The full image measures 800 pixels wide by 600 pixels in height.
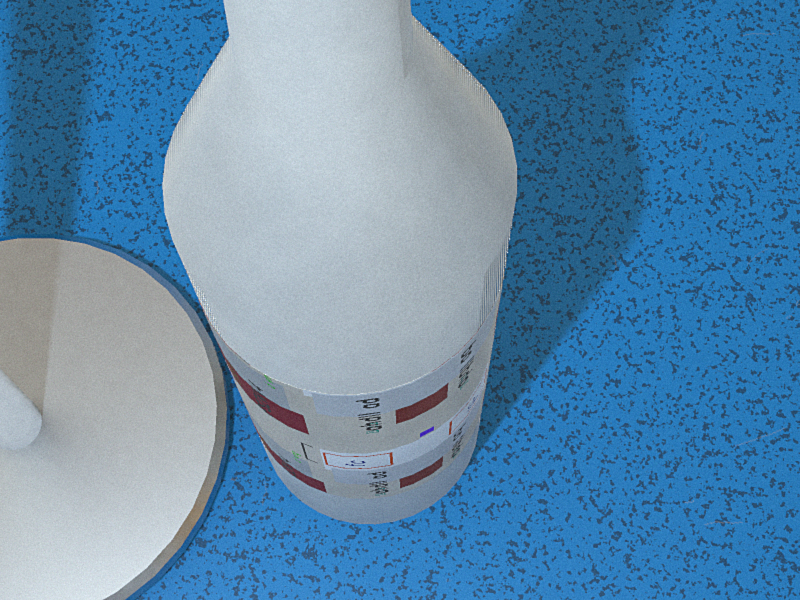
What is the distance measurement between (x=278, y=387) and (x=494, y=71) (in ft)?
0.767

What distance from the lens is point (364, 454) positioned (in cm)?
34.5

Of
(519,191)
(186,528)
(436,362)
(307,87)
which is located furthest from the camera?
(519,191)

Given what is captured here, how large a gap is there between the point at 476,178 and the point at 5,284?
25.3 cm

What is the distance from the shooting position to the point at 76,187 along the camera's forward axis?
1.581 feet

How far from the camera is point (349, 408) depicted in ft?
1.000

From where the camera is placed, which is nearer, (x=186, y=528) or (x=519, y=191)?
(x=186, y=528)

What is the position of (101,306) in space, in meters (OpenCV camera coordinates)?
(-0.105, 0.002, 0.449)

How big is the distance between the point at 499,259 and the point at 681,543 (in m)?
0.194

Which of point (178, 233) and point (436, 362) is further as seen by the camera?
point (436, 362)

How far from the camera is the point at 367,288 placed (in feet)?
0.822

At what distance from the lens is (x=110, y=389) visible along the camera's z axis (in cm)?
43.8

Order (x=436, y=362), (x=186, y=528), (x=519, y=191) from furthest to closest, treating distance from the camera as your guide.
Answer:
(x=519, y=191) → (x=186, y=528) → (x=436, y=362)

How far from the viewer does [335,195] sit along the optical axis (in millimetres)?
233

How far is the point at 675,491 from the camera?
17.20 inches

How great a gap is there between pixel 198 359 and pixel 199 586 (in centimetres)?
7.6

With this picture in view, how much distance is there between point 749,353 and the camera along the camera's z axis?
45.4 cm

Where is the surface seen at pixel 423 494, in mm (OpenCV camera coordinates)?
(8, 63, 413)

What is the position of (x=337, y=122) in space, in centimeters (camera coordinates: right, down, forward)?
(-1.1, -3.1, 22.1)

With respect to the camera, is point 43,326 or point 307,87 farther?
point 43,326

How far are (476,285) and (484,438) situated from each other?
0.185 meters

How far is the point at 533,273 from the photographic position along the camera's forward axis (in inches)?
18.37

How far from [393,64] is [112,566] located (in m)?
0.254
